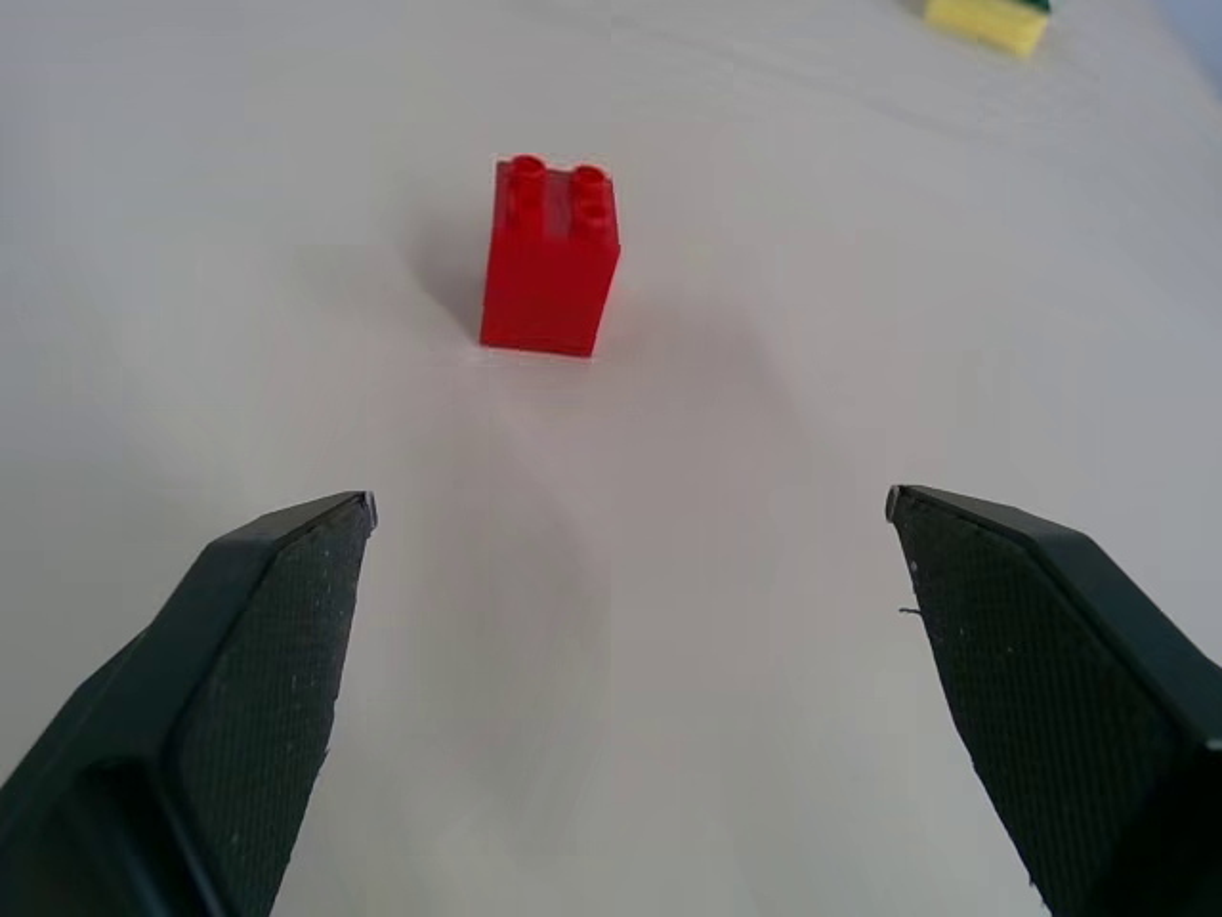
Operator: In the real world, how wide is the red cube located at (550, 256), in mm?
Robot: 31 mm
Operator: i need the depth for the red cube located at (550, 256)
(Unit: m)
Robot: 0.184 m
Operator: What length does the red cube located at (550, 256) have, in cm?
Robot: 4.8 cm
